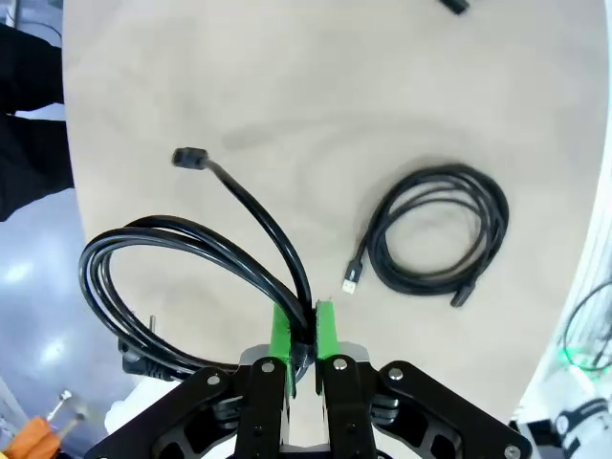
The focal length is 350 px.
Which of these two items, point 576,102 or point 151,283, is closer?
point 576,102

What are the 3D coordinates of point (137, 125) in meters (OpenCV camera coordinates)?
(-0.169, -0.111, 0.308)

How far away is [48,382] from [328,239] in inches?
113.56

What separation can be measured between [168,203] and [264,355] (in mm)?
270

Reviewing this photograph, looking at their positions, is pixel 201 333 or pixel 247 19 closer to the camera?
pixel 247 19

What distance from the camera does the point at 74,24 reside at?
26.5cm

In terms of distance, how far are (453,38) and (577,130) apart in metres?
0.16

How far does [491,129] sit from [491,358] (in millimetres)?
284

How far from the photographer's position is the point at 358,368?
0.11 m

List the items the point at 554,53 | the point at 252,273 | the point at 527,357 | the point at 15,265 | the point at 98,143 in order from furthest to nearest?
the point at 15,265, the point at 527,357, the point at 98,143, the point at 554,53, the point at 252,273

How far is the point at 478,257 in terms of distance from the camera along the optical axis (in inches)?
12.78

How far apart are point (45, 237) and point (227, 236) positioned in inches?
66.43

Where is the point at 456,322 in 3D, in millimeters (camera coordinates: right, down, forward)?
(174, 100, 365)

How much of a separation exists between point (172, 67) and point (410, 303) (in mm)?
342

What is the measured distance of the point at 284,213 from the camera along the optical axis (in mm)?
332

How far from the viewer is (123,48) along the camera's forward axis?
27.7cm

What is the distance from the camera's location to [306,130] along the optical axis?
0.30 metres

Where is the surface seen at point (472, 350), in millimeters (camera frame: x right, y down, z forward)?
(208, 142, 379)

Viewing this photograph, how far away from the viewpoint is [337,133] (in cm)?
29.7

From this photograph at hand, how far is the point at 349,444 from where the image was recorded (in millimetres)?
71

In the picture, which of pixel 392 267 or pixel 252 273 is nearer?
pixel 252 273

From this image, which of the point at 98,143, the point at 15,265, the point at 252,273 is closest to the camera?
the point at 252,273

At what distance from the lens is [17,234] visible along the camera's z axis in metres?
1.47
